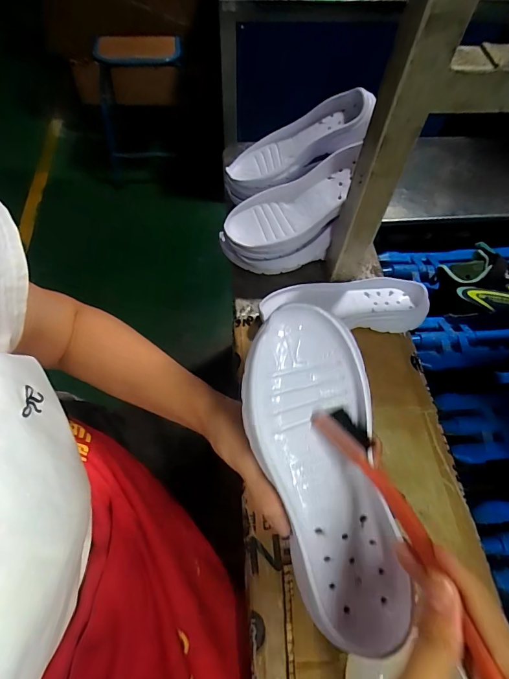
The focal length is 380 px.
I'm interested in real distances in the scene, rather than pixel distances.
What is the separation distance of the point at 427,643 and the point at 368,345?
377mm

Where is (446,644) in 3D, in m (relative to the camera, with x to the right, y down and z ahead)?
(0.087, 0.138, 0.171)

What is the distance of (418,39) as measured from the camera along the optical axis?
0.972 ft

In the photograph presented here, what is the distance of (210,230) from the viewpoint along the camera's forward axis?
1.810 metres

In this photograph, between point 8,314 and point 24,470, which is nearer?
point 24,470

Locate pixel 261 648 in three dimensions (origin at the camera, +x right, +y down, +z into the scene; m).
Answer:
(0.007, 0.289, 0.355)

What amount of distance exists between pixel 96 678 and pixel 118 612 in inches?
2.19

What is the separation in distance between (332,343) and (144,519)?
292 mm

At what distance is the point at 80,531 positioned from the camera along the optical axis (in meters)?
0.272

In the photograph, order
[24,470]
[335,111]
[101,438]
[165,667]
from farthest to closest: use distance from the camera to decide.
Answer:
1. [335,111]
2. [101,438]
3. [165,667]
4. [24,470]

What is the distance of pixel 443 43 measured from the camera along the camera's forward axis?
29.9cm

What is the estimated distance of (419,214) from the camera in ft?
2.178

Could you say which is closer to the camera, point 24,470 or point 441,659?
point 441,659

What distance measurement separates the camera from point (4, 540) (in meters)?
0.220

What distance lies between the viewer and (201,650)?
36.5cm

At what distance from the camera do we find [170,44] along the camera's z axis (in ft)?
5.517

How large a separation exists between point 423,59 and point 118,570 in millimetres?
517

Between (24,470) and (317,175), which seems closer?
(24,470)

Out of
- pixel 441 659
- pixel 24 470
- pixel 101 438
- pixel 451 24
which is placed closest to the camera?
pixel 441 659

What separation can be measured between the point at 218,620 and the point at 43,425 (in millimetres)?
289

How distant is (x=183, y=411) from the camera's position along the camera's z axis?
33.9cm

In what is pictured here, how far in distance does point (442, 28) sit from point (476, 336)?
1.447ft

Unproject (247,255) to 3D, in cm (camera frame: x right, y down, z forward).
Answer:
(-1.0, -12.0, 54.2)
